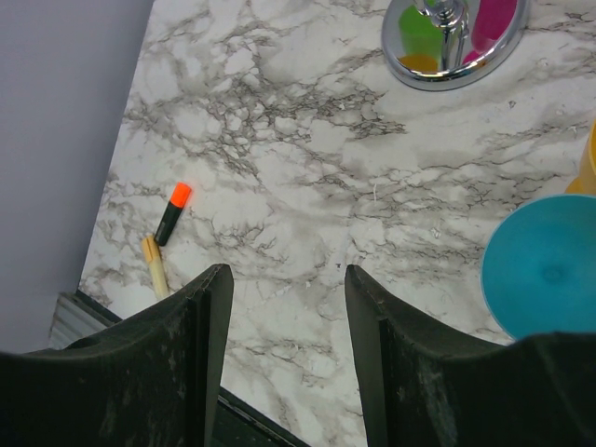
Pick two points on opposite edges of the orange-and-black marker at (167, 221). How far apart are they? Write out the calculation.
Actual size ≈ 10.4 cm
Edges: (157, 242), (186, 184)
Apparent size = √((186 − 157)² + (242 − 184)²) = 65 px
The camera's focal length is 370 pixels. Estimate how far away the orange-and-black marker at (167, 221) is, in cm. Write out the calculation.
Depth = focal length × actual size / apparent size = 370 × 10.4 / 65 = 59.2 cm
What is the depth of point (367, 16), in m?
0.449
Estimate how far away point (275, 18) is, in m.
0.526
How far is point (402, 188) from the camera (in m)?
0.402
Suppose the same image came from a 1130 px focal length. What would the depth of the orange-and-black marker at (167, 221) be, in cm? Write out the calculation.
Depth = focal length × actual size / apparent size = 1130 × 10.4 / 65 = 180.8 cm
